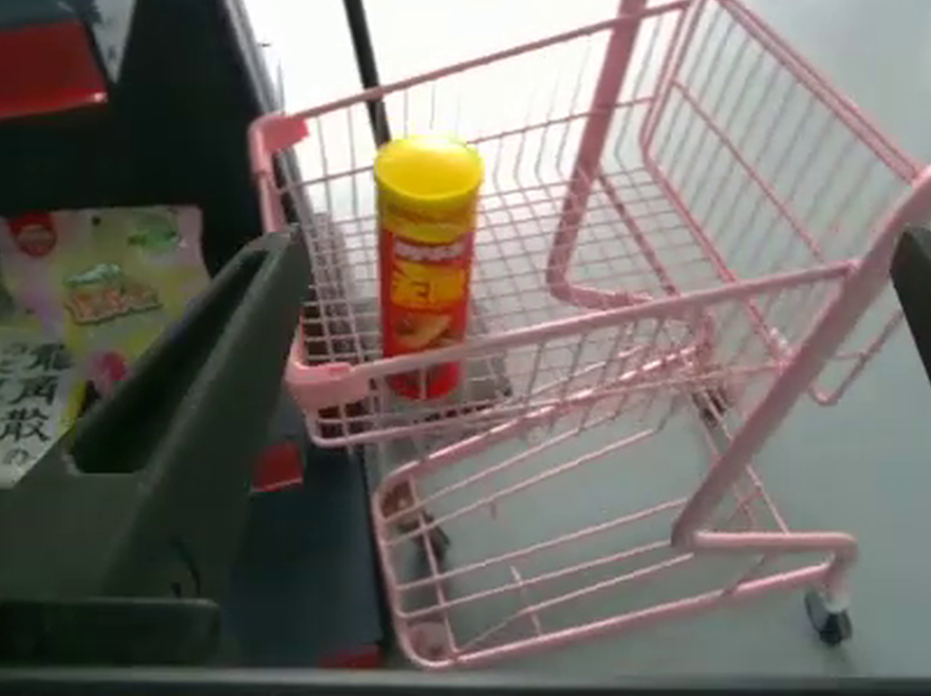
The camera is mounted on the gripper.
I'd like to know the width of the yellow lid. (Unit: cm) Number only. Answer: 6.7
